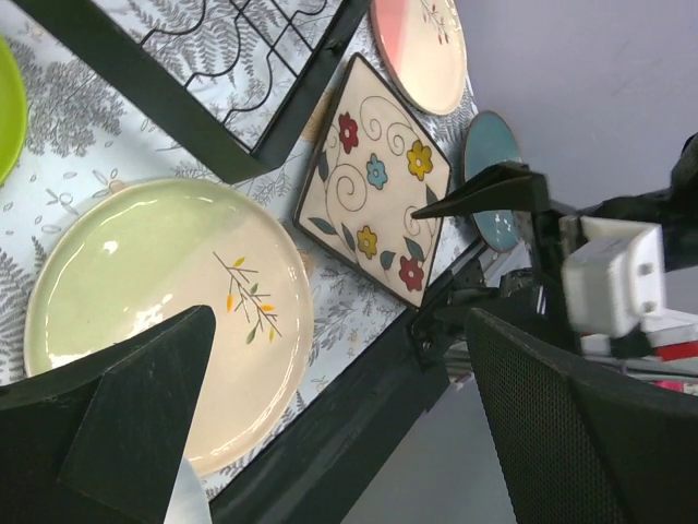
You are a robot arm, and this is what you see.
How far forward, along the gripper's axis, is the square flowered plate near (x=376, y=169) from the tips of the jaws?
29.7 centimetres.
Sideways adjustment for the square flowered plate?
Right 3.9 centimetres.
